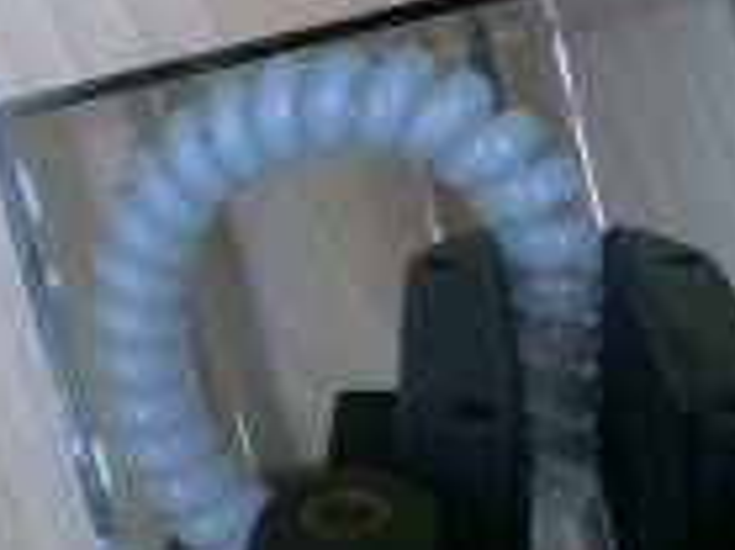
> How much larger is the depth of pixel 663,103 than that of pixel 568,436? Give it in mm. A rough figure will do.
81
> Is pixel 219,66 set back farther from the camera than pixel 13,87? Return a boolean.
false
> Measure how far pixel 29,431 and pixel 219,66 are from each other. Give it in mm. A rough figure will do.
85
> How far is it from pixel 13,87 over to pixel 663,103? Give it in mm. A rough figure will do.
103
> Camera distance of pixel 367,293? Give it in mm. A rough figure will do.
186
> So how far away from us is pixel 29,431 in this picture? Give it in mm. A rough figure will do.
189
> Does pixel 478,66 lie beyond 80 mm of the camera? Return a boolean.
true
